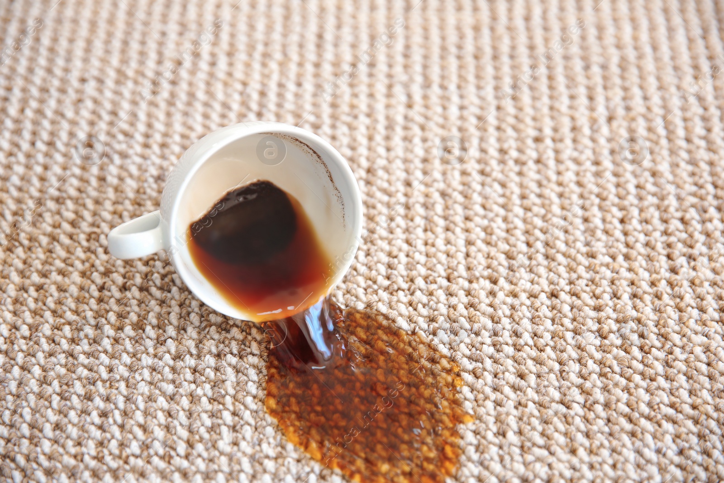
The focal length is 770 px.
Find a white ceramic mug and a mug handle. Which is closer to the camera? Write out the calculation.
White ceramic mug: at (238, 169), depth ≈ 35.2 cm
Mug handle: at (137, 236), depth ≈ 31.1 cm
Depths: 31.1 < 35.2
Closer to the camera: mug handle
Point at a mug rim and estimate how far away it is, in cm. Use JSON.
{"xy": [204, 155], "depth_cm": 30.9}
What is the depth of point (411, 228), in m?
0.39
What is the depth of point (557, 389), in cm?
35.2
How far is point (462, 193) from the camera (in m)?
0.40
